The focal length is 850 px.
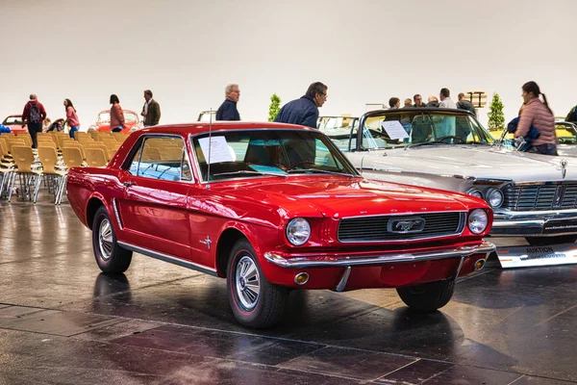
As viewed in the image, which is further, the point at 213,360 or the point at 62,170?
the point at 62,170

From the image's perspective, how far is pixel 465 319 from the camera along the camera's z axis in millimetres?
6098

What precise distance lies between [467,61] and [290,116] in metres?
21.6

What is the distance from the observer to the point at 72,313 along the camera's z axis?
624cm

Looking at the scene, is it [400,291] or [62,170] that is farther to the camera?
[62,170]

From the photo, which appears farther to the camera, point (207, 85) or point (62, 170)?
point (207, 85)

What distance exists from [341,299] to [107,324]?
1870mm

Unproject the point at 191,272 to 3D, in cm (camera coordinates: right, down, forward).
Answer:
(-89, 74, 789)

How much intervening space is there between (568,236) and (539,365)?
4753mm

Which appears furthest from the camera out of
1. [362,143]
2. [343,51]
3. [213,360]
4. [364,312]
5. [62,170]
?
[343,51]

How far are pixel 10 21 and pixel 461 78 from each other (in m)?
20.3

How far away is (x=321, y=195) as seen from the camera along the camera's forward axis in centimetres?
565

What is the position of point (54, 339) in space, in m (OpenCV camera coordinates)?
(-1.51, 0.94, 5.48)

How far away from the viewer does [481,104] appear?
94.4 ft

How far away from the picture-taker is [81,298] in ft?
22.1

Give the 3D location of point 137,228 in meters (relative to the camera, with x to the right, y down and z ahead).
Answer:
(-1.23, 0.29, 6.98)

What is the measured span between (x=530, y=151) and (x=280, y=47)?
950 inches

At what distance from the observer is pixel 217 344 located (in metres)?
5.37

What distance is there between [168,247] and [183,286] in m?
0.84

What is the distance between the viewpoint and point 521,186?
7.98 m

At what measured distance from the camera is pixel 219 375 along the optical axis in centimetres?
468

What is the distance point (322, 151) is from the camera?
273 inches

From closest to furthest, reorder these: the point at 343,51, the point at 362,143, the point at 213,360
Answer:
the point at 213,360, the point at 362,143, the point at 343,51
